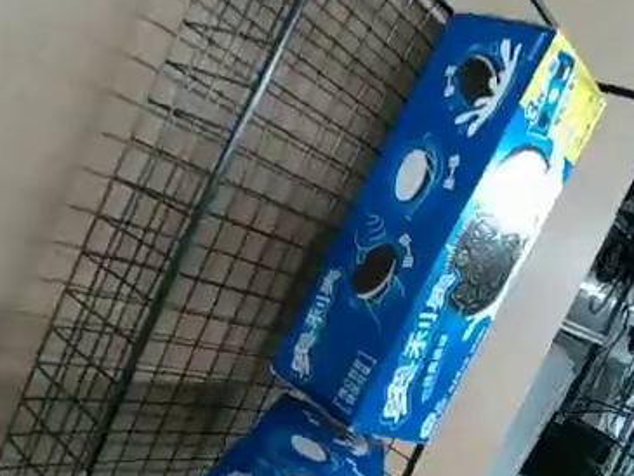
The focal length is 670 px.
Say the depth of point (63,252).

22.0 centimeters.

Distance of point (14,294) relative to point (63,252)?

1.9 centimeters.

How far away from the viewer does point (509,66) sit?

26.4 centimeters.

